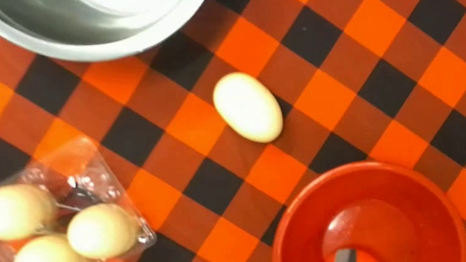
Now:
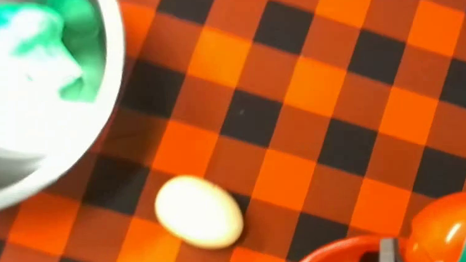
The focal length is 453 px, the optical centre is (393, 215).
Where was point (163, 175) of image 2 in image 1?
[223, 64]
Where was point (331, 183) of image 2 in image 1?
[363, 115]
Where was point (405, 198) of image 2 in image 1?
[422, 148]
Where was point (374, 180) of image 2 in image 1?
[400, 124]
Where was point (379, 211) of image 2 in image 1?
[396, 152]
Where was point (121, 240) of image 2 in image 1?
[177, 108]
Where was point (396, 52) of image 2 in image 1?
[455, 16]
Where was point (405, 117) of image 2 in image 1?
[444, 78]
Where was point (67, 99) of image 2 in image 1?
out of view
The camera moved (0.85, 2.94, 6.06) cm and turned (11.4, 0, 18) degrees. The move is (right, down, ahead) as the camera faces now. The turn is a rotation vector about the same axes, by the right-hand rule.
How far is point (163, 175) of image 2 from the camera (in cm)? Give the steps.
In image 1: (223, 64)
Lens distortion: small
Without the rotation = (223, 64) rotated by (-11.4, 0, -18) degrees = (205, 215)
Shift in x = 205 - 163 = 42 px
Pixels from centre = 205 - 393 = -188 px
Depth = (focal length · move right - pixels from centre · move ahead) / shift = (453 · 0.85 - (-188) · 6.06) / 42 = (385.05 - (-1139.28)) / 42 = 1524.33 / 42 = 36.3 cm
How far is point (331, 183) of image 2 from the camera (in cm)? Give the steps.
In image 1: (363, 115)
Lens distortion: small
Without the rotation = (363, 115) rotated by (-11.4, 0, -18) degrees = (349, 219)
Shift in y = 219 - 183 = 36 px
Pixels from centre = 219 - 215 = 4 px
Depth = (focal length · move down - pixels from centre · move ahead) / shift = (453 · 2.94 - 4 · 6.06) / 36 = (1331.82 - 24.24) / 36 = 1307.58 / 36 = 36.3 cm
